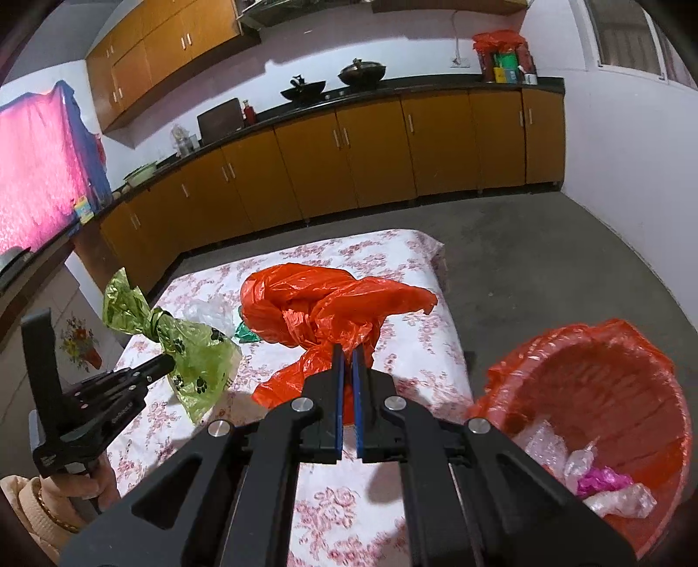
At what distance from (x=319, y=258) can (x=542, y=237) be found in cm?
128.1

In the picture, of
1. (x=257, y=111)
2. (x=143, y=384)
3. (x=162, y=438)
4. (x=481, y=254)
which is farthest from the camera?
(x=257, y=111)

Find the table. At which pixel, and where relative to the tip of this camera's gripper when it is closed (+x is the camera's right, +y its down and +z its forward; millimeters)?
(419,349), offset (70, 30, 132)

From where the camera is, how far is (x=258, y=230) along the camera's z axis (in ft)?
5.95

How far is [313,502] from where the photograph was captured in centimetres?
16.1

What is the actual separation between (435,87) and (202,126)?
1.83 meters

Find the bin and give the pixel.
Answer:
[611,393]

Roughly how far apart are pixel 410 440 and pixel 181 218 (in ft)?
7.19

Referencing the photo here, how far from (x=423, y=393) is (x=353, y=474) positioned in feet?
0.31

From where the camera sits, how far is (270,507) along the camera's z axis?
0.04 m

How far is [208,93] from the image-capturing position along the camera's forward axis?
5.252ft

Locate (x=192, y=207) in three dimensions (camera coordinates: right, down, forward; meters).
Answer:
(-1.156, -0.561, 1.683)

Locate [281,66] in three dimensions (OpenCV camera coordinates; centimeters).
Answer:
(-52.0, -165.6, 151.1)

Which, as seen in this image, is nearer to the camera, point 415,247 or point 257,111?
point 415,247

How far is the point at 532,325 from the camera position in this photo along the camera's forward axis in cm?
78.6

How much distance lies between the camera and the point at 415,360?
9.94 inches

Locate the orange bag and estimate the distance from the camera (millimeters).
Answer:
(323, 300), 131 millimeters

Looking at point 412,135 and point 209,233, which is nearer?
point 412,135

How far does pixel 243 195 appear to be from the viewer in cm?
164.0

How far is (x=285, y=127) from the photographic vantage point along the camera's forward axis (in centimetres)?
136.7
